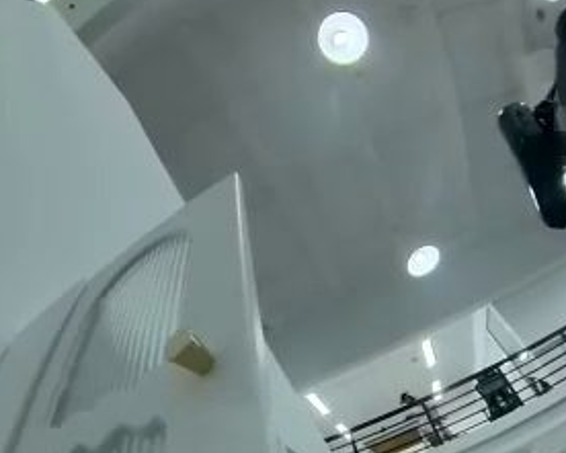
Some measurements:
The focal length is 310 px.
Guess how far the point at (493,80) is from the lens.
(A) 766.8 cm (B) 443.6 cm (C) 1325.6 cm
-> B
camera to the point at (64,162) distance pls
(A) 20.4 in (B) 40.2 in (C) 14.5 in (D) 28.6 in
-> B
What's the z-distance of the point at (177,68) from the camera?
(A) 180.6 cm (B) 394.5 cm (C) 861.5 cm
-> B
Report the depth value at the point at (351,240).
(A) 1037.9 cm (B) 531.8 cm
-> B
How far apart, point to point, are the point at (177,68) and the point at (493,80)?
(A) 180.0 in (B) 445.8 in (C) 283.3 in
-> A
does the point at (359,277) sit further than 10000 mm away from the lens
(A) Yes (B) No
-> B
